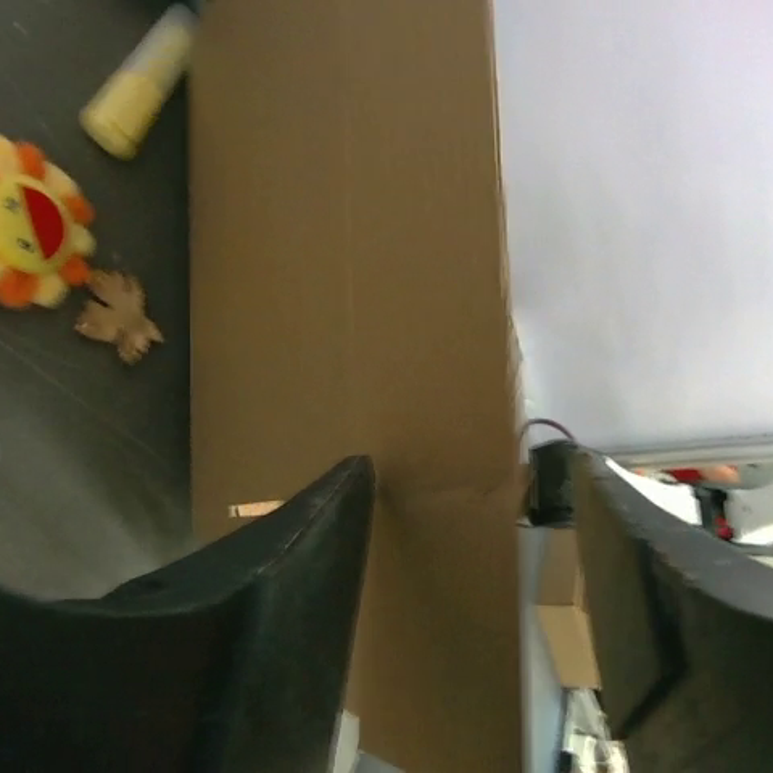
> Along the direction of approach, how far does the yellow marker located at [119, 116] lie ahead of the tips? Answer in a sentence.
The approach-axis offset between the TCP and the yellow marker located at [119, 116] is 8.6 inches.
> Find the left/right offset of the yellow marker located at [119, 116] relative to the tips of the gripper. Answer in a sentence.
To line the gripper up with the yellow marker located at [119, 116], it needs to move 6.9 inches left.
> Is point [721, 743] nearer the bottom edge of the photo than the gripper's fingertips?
Yes.
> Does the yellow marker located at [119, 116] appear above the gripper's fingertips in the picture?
Yes.
